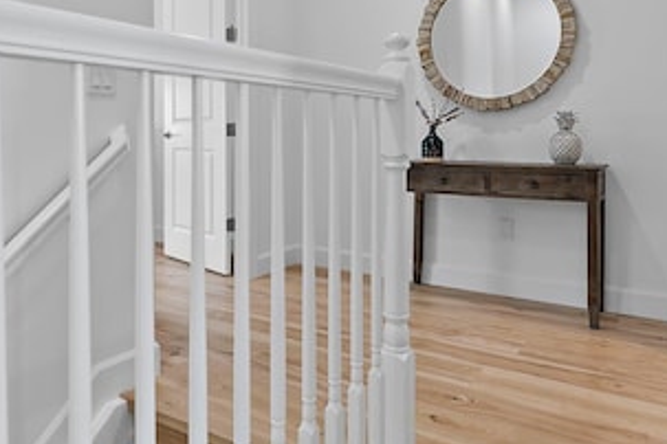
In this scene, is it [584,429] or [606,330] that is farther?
[606,330]

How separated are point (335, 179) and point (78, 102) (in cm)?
69

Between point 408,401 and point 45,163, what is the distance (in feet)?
3.79

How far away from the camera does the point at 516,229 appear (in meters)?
3.35

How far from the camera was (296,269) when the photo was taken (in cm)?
381

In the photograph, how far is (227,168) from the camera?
3506mm

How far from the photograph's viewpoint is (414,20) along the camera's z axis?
137 inches

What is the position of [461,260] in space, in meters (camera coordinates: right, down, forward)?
(0.67, 0.19, 3.52)

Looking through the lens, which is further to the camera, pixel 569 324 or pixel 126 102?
pixel 569 324

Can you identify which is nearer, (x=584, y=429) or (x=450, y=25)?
(x=584, y=429)

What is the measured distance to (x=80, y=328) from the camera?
2.31ft

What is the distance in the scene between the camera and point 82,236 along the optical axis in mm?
685

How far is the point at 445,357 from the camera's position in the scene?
257 cm

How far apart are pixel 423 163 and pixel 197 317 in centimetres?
253

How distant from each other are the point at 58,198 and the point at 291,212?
221 centimetres

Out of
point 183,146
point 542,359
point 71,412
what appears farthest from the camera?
point 183,146

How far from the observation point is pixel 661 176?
3.02 meters

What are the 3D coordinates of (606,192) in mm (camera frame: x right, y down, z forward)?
(1281, -162, 3113)

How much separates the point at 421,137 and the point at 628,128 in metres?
1.02

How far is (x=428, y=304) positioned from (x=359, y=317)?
1885 millimetres

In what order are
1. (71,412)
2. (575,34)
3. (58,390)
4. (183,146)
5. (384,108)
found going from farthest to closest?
1. (183,146)
2. (575,34)
3. (58,390)
4. (384,108)
5. (71,412)

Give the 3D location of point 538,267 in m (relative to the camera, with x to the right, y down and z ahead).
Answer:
(1.01, 0.20, 3.32)

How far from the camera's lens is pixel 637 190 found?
307 centimetres
